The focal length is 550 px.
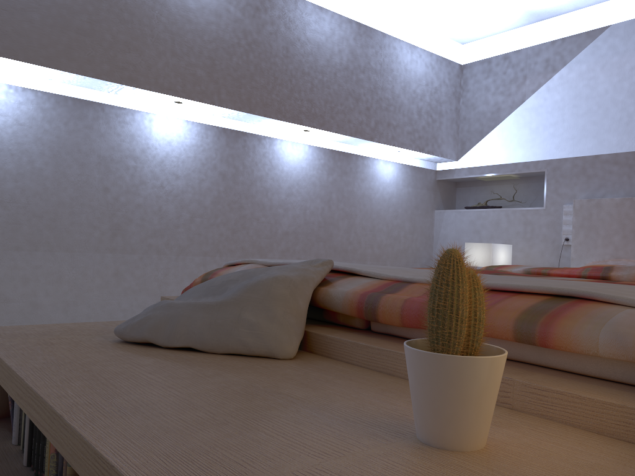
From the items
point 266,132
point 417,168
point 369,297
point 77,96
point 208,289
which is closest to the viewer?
point 369,297

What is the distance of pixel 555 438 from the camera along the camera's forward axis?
2.65ft

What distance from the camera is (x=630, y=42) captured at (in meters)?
3.69

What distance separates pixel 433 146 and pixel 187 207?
2.16 metres

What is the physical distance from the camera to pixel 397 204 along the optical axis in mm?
4580

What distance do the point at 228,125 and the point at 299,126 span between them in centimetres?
47

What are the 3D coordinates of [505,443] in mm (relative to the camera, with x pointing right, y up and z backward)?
(266, -290, -776)

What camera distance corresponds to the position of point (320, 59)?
3.74 m

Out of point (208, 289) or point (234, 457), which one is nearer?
point (234, 457)

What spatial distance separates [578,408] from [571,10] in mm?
3938

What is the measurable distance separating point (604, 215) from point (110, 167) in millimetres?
3141

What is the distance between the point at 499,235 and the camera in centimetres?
438

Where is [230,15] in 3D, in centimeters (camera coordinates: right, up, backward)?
(-52, 133, -328)

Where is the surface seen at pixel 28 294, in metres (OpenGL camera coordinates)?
(-1.48, -0.29, -2.81)

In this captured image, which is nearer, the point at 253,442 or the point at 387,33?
the point at 253,442

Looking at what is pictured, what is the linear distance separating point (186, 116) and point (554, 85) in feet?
8.84

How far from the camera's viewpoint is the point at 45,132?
285 cm

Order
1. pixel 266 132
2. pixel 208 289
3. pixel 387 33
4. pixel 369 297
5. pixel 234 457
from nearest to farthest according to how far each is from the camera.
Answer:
pixel 234 457, pixel 369 297, pixel 208 289, pixel 266 132, pixel 387 33

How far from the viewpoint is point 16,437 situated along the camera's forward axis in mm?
1332

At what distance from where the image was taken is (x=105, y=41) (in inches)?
111

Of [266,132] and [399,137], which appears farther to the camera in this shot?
[399,137]

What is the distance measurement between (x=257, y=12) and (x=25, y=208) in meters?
1.78

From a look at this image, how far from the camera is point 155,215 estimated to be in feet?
10.6
